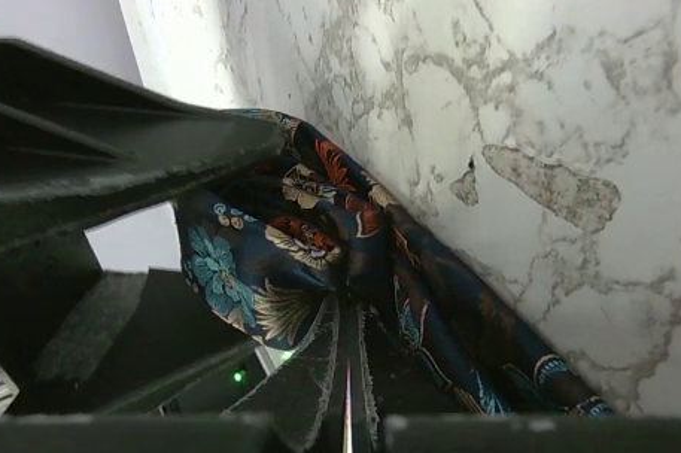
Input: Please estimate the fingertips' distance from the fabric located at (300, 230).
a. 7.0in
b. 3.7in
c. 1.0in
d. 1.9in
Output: c. 1.0in
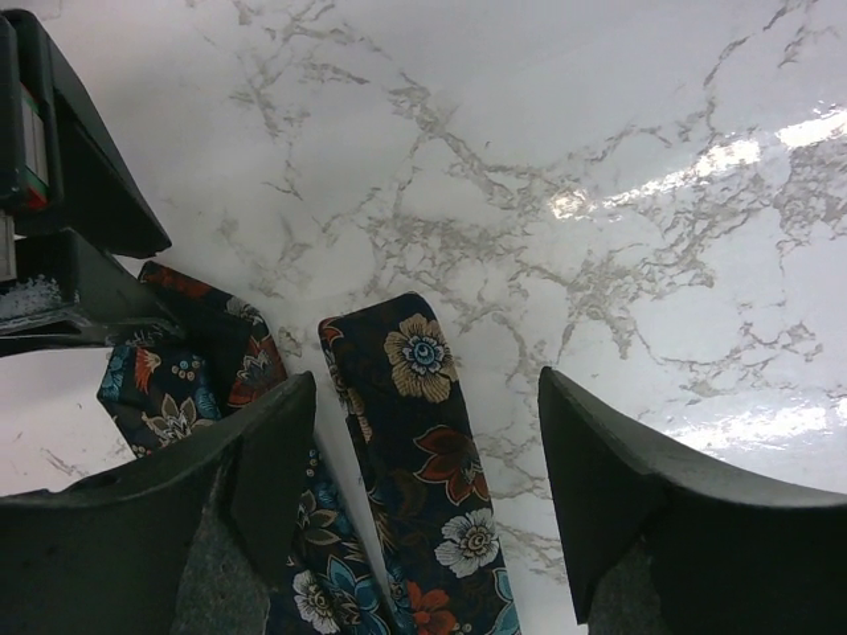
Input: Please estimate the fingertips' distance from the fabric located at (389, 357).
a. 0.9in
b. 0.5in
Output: b. 0.5in
